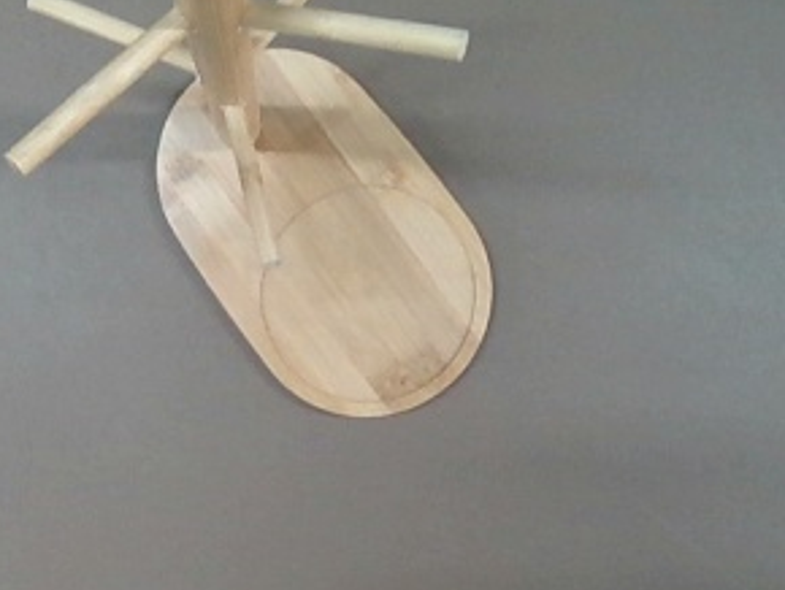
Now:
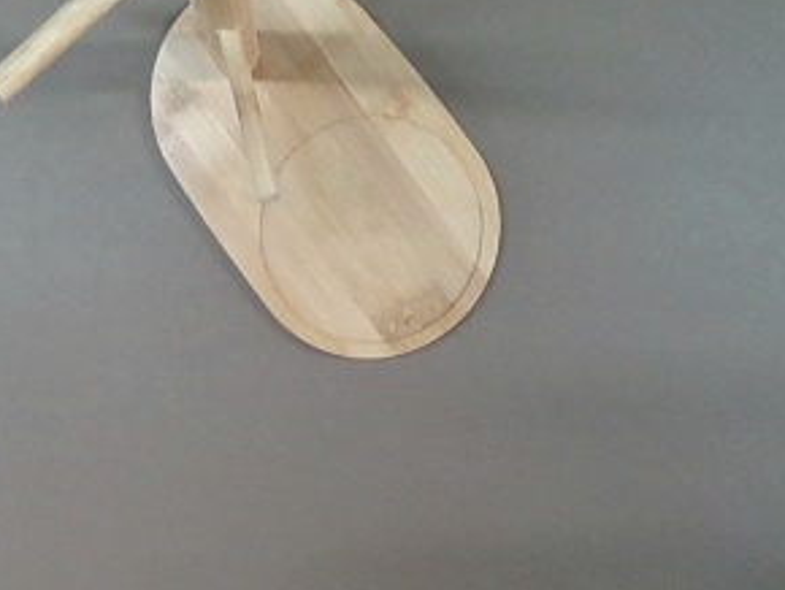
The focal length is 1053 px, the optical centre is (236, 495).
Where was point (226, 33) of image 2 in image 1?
[230, 109]
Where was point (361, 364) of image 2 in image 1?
[358, 421]
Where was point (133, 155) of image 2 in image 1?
[140, 221]
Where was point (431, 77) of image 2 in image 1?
[425, 149]
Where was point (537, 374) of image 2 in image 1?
[529, 433]
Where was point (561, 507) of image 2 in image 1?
[553, 562]
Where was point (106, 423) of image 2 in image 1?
[111, 478]
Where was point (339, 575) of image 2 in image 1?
out of view
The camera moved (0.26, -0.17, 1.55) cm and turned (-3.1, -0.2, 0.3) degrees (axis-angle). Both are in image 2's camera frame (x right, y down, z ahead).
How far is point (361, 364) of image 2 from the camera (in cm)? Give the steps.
Match in image 1: (358, 421)
Lens distortion: small
Without the rotation = (358, 421) rotated by (3.1, 0.2, -0.3) degrees = (362, 363)
Disparity in x = 362 - 361 = 1 px, too small to triangulate
Depth by eye ~ 59.3 cm
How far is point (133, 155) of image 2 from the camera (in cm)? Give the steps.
Match in image 1: (140, 221)
Lens distortion: small
Without the rotation = (140, 221) rotated by (3.1, 0.2, -0.3) degrees = (141, 160)
Disparity in x = 141 - 133 = 8 px, too small to triangulate
Depth by eye ~ 57.5 cm
